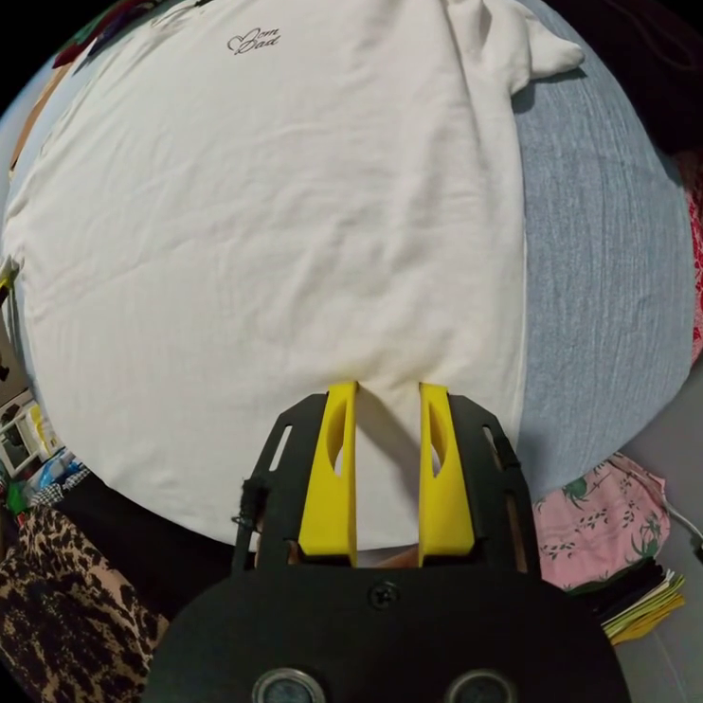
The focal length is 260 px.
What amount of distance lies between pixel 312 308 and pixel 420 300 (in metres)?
0.065

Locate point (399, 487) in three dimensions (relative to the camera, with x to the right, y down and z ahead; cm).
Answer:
(3.8, 11.1, 19.6)

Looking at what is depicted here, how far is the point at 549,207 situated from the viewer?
0.457 feet

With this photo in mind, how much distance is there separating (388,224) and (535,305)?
0.115m

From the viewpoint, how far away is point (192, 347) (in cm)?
17.7

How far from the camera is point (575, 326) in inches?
6.19

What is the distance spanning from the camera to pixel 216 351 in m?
0.176

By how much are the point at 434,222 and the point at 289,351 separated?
0.119 meters

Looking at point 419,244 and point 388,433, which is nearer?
point 419,244

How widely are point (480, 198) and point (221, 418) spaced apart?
233 millimetres

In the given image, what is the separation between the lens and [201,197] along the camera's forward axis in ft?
0.496

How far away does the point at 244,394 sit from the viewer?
18.2 cm

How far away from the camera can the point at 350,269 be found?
0.508 feet

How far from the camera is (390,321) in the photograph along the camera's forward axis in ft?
0.524

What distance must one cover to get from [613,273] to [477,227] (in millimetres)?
131

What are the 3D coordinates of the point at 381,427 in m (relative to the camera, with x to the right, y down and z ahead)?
(0.021, 0.054, 0.182)

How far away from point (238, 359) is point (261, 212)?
95 millimetres

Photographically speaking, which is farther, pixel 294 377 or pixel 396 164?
pixel 294 377

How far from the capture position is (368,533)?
0.213m

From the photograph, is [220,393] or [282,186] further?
[220,393]

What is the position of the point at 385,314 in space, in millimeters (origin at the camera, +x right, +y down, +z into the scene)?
(20, -23, 159)
